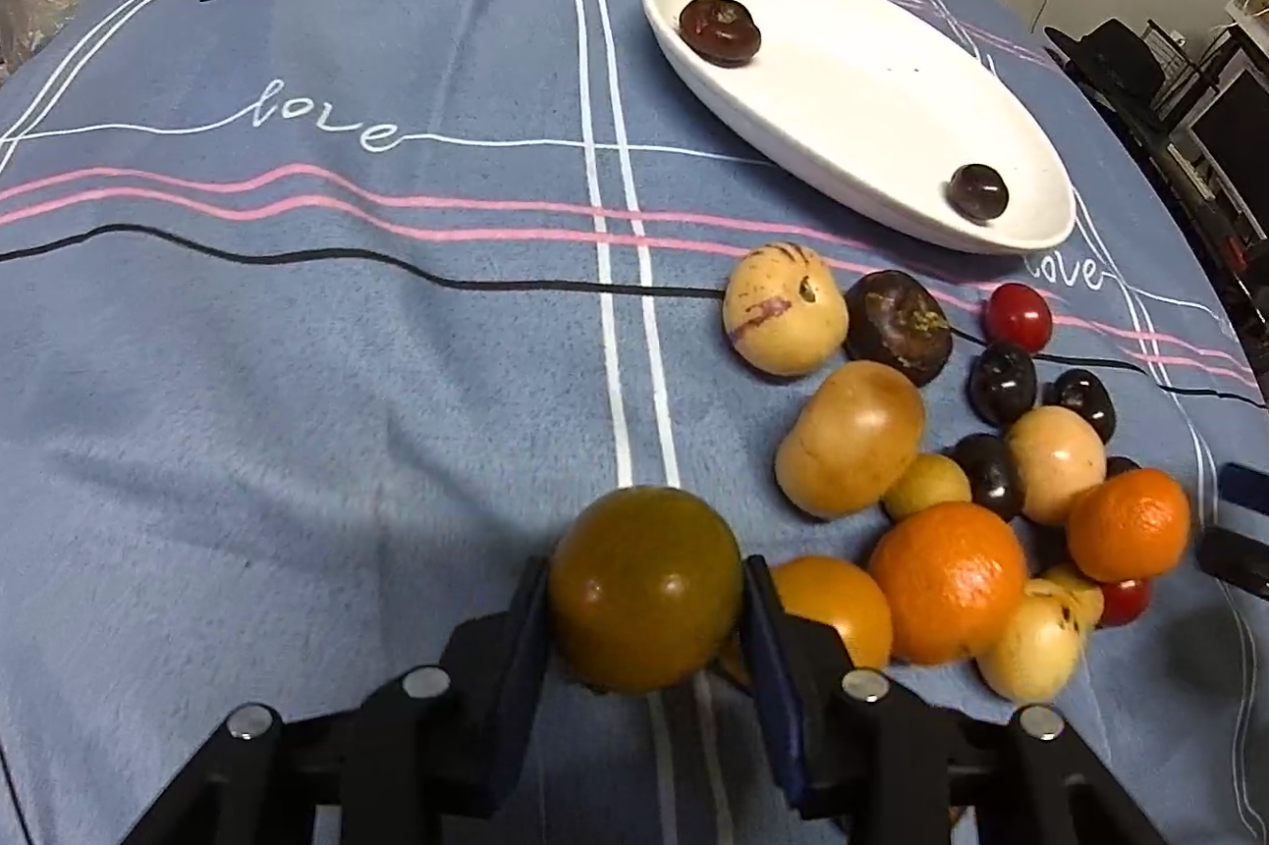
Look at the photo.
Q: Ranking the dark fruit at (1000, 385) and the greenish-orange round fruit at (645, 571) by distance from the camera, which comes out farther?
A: the dark fruit
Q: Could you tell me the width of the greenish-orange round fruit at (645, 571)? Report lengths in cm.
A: roughly 3.5 centimetres
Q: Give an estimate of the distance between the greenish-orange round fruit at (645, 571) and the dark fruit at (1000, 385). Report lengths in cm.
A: roughly 16.5 centimetres
